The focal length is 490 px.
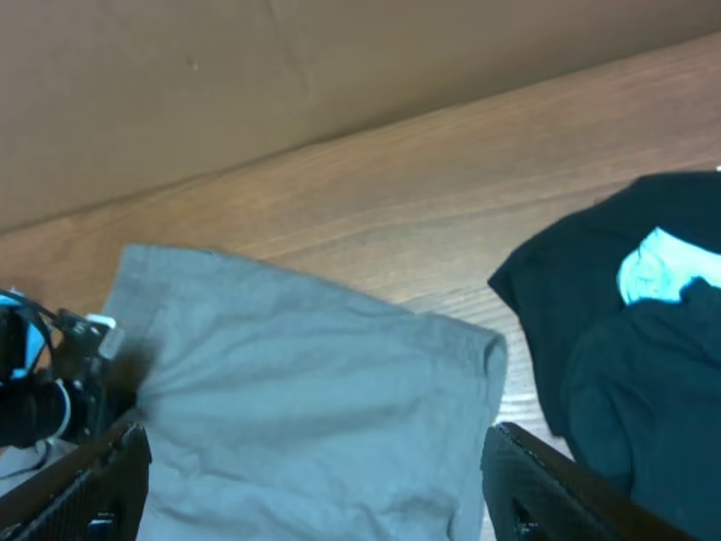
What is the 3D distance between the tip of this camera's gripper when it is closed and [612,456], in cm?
44.0

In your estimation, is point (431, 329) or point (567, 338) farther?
point (431, 329)

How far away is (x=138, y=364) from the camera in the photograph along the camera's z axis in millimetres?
600

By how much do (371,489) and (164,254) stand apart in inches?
16.17

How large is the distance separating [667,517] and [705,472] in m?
0.05

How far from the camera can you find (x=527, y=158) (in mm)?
604

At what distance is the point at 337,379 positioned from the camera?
21.31 inches

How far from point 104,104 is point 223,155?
173 millimetres

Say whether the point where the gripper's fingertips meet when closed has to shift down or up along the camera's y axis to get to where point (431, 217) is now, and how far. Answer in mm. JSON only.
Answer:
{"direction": "up", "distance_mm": 99}

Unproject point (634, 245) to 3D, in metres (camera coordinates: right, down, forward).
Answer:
(0.278, -0.026, 0.524)

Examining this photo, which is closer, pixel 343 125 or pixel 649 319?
pixel 649 319

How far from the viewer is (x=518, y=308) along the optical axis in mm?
526

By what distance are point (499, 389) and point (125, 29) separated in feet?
1.69

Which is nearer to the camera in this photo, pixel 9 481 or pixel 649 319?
pixel 649 319

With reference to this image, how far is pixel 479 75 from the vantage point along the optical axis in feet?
2.07

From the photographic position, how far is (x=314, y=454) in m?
0.51

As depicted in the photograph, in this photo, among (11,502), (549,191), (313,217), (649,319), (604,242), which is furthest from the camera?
(313,217)

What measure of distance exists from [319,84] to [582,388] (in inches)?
17.04

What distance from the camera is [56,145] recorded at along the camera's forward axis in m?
0.58

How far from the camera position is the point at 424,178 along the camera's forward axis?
62.3 centimetres

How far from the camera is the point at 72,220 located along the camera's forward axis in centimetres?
72.9

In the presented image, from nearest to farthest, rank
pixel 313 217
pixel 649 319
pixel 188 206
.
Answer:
pixel 649 319 < pixel 313 217 < pixel 188 206

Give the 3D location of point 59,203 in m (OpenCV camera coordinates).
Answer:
(-0.463, -0.103, 0.704)

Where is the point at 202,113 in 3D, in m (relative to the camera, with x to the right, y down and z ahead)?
(-0.195, -0.193, 0.581)

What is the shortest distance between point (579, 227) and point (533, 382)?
176mm

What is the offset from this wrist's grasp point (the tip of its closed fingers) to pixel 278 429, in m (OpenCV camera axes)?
(-0.082, 0.140, 0.437)

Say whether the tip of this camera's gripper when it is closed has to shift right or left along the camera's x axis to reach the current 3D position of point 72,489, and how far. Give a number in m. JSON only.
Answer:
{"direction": "left", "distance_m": 0.031}
